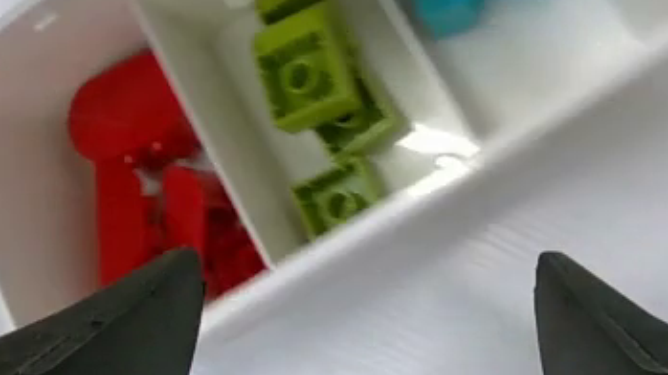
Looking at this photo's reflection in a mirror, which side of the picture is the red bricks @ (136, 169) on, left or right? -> right
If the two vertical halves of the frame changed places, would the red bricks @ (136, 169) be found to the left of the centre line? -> no
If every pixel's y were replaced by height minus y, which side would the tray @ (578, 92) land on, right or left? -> right
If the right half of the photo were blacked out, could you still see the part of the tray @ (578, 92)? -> no
